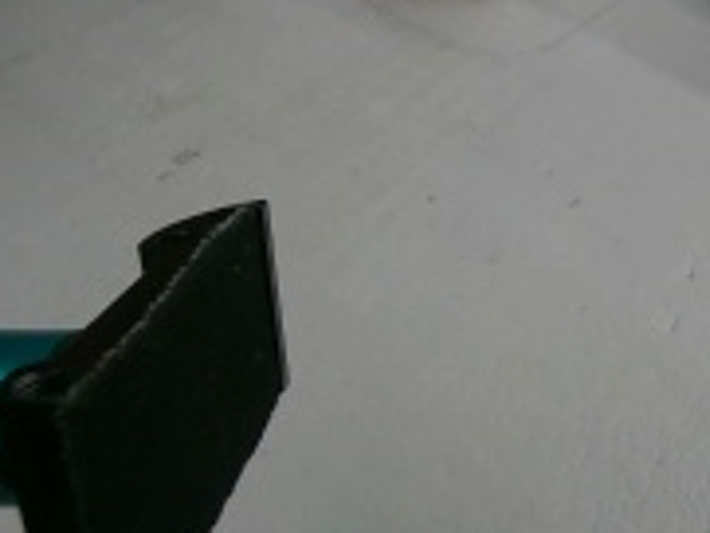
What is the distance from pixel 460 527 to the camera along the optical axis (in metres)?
0.191

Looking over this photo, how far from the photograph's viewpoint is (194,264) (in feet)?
0.281

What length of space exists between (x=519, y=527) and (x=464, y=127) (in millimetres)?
138

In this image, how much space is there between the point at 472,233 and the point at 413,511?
8.6 centimetres

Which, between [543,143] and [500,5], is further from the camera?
[500,5]

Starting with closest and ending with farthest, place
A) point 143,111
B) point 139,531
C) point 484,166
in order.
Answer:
1. point 139,531
2. point 484,166
3. point 143,111

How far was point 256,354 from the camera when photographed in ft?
0.323

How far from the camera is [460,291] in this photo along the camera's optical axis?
234 mm

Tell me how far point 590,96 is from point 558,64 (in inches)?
0.82

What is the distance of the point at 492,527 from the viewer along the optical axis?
0.620 ft

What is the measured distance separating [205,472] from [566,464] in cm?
12.7

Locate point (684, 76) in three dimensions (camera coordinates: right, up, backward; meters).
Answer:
(0.114, 0.066, -0.279)

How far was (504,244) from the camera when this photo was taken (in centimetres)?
24.3

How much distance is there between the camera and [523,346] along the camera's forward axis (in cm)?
21.9

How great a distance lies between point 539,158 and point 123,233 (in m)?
0.127

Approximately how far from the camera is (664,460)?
19.1cm

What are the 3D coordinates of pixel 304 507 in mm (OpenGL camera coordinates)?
(-10, -54, -202)

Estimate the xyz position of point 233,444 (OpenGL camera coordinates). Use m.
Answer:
(-0.012, -0.018, -0.093)

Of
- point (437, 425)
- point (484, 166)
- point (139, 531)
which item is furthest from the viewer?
point (484, 166)

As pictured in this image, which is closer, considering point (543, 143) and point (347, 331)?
point (347, 331)

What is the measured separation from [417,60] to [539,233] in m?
0.097

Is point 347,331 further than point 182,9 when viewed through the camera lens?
No

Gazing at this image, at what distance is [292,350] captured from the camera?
0.231 m
